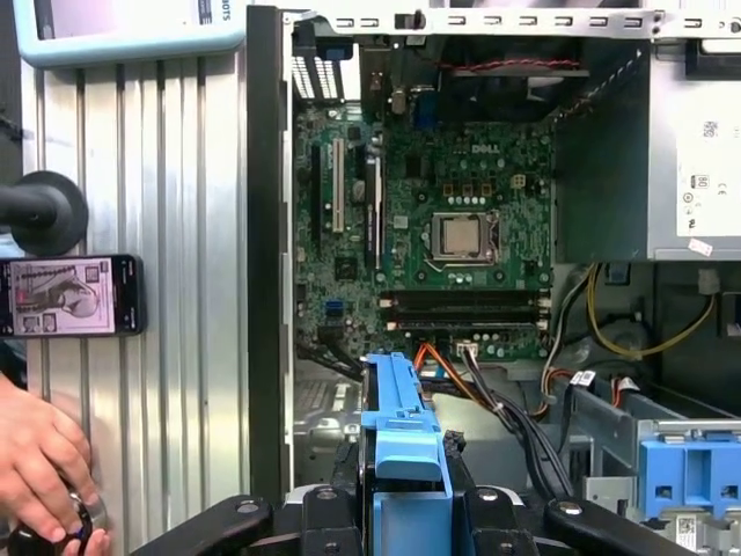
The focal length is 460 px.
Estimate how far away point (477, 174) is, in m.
0.43
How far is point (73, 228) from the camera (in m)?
0.45
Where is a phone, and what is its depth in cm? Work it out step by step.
Pixel: (65, 295)
Edge pixels: (70, 257), (73, 336)
Size in the image = sqrt((73 - 70)^2 + (336 - 257)^2) = 79 px
Actual size ≈ 7.6 cm
Distance = focal length * actual size / size in the image = 460 * 7.6 / 79 = 44.3 cm
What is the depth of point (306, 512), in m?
0.10
